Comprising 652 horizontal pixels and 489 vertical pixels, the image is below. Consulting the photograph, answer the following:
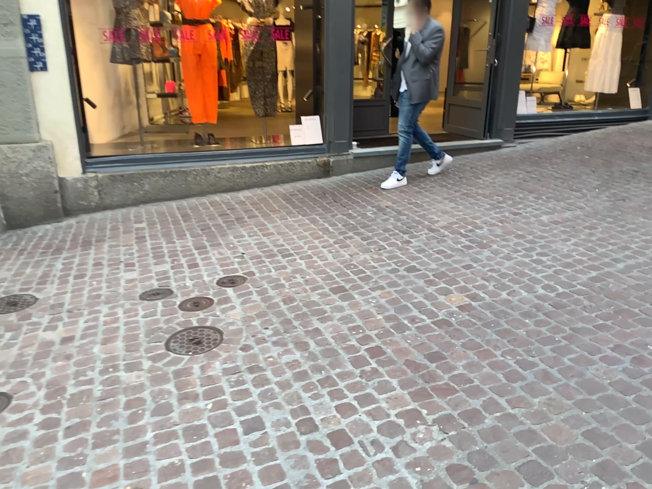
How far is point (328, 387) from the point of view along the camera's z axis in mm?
2314

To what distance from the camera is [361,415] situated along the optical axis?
2.13 meters

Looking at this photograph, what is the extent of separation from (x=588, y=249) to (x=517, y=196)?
50.6 inches

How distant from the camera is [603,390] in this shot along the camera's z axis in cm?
217

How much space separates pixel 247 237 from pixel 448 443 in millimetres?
2644

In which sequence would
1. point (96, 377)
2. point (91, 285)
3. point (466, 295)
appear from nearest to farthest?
point (96, 377) → point (466, 295) → point (91, 285)

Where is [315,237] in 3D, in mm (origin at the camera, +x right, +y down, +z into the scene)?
(-36, -61, 4152)

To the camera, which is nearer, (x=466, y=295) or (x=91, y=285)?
(x=466, y=295)

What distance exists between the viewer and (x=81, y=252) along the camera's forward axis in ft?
13.5

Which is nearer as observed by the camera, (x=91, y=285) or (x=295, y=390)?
(x=295, y=390)

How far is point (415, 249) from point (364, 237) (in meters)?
0.46

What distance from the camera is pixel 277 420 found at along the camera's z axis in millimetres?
2125

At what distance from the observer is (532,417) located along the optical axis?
205cm

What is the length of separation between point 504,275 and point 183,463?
219 cm

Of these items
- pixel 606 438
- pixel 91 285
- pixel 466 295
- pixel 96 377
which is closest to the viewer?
pixel 606 438

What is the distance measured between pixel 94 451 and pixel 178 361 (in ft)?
2.05

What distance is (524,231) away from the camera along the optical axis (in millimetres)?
3938

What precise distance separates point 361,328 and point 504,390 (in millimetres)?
797

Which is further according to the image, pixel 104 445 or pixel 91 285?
pixel 91 285

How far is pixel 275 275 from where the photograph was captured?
11.5 ft

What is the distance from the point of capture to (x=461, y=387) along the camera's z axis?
88.9 inches

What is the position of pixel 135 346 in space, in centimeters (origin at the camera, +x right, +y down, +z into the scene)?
(-94, 52, 274)

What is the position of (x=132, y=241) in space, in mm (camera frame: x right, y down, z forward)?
(-1491, -22, 4277)
